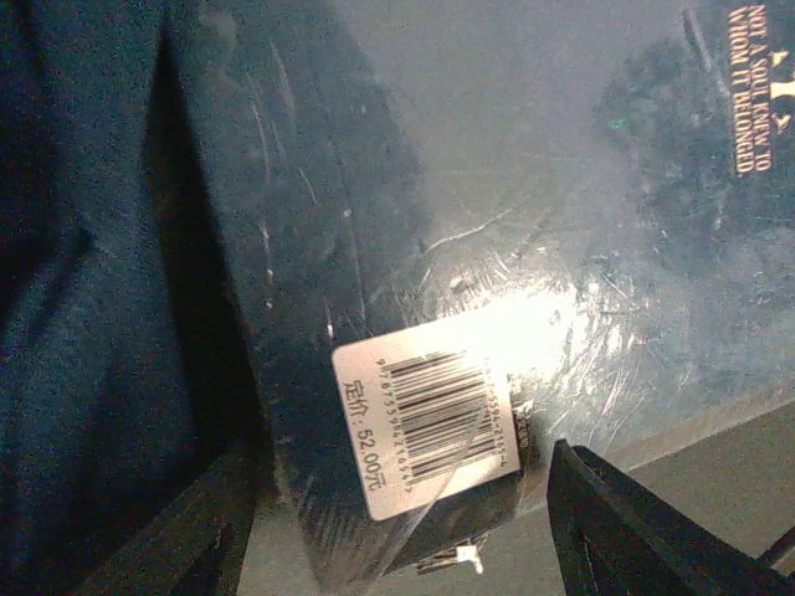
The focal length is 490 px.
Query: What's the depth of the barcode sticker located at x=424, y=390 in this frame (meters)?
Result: 0.093 meters
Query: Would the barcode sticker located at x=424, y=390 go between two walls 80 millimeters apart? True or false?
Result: True
